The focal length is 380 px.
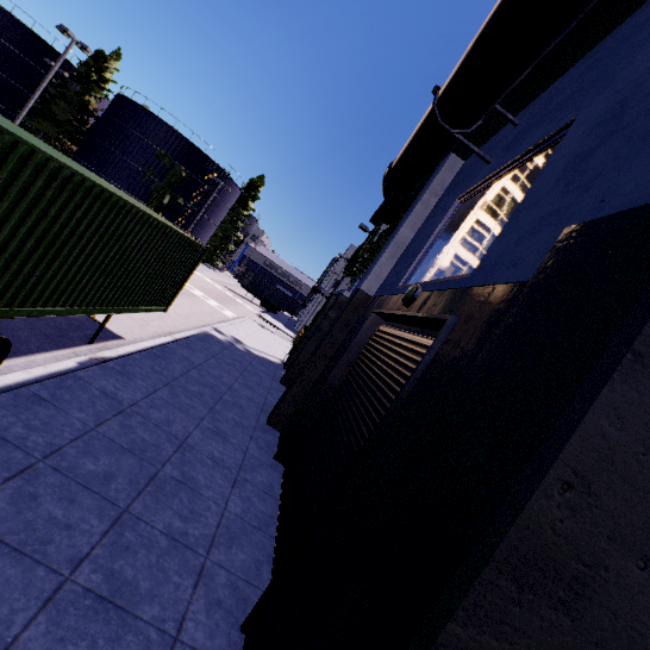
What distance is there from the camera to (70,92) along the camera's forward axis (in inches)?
1743

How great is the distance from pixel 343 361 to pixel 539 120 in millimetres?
6317

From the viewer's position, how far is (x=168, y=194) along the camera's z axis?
45.8 meters

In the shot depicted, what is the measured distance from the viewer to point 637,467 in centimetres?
151

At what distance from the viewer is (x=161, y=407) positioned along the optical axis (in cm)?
837

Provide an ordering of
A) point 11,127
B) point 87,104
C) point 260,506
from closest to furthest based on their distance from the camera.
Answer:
point 11,127 → point 260,506 → point 87,104

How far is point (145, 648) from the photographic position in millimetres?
3755

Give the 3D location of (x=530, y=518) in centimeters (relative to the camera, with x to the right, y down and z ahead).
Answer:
(82, 77, 150)

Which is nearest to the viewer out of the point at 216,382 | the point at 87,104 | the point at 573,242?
the point at 573,242

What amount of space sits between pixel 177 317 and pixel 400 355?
14375 mm

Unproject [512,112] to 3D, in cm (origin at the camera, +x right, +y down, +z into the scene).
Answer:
(432, -490, 856)

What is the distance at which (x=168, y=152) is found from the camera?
4507cm

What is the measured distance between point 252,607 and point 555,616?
4.60 m

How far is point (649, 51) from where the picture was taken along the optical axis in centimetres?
415

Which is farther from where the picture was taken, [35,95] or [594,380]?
[35,95]

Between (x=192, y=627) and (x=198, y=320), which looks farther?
(x=198, y=320)

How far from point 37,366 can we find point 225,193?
48700 millimetres

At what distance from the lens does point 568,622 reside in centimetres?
153

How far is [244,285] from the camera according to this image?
51351mm

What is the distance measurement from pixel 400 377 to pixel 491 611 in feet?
14.4

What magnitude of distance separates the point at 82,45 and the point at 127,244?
94.1ft

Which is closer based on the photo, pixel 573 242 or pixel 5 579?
pixel 573 242

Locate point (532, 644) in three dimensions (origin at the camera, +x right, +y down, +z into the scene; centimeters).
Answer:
(84, 129, 153)
